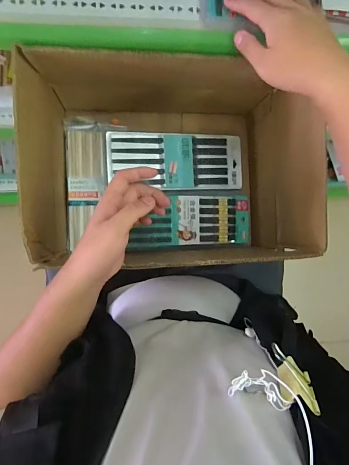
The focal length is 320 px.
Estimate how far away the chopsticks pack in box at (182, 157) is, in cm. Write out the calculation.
Edges: (106, 159), (241, 164)
Physical span ≈ 28.4 cm
Apparent span = sqrt((241 - 106)^2 + (164 - 159)^2) = 135 px
Distance from the camera = focal length * physical span / apparent span = 320 * 28.4 / 135 = 67.3 cm
